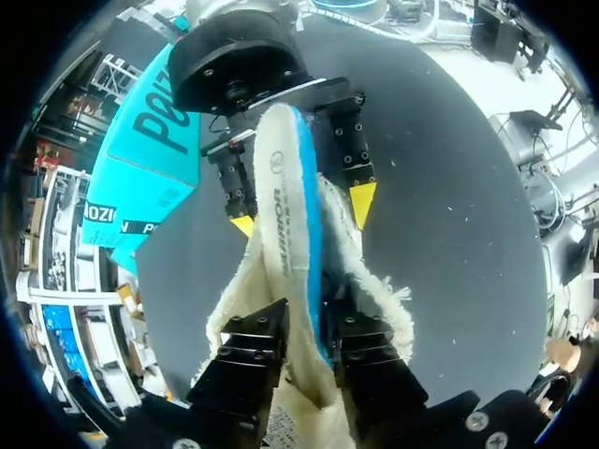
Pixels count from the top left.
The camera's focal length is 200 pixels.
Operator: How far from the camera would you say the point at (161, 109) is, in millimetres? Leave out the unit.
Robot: 201
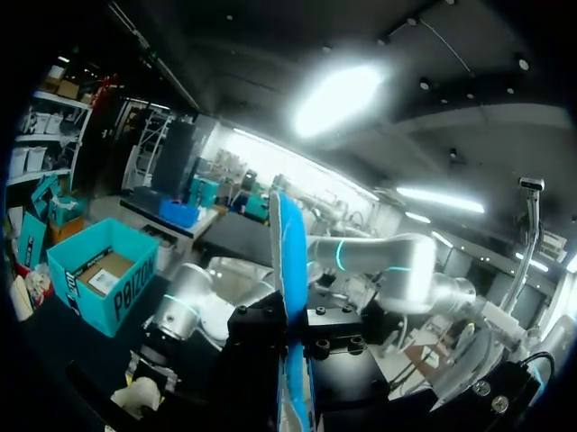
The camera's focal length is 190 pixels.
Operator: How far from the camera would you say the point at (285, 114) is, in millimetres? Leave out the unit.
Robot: 4252
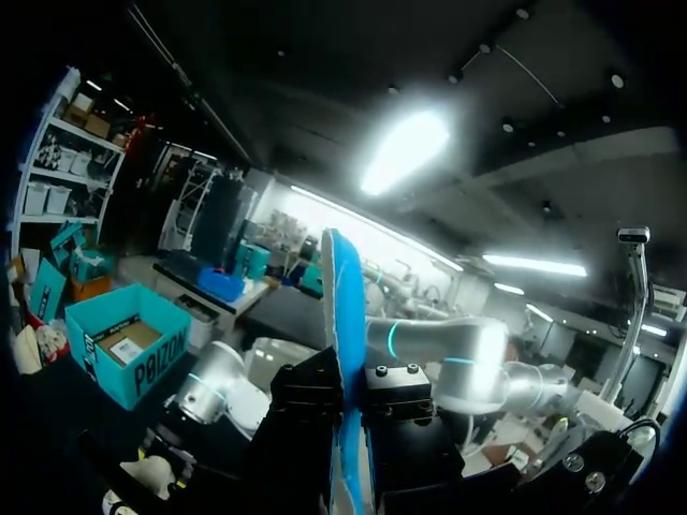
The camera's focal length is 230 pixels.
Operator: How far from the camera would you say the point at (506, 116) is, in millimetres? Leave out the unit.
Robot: 1517
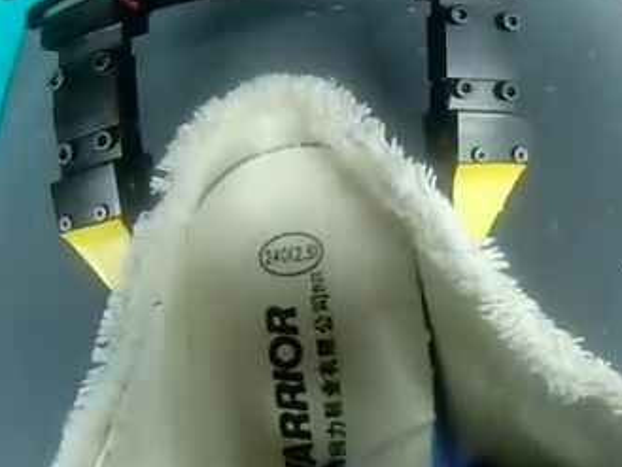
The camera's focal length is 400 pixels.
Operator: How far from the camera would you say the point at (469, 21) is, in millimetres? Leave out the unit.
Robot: 85
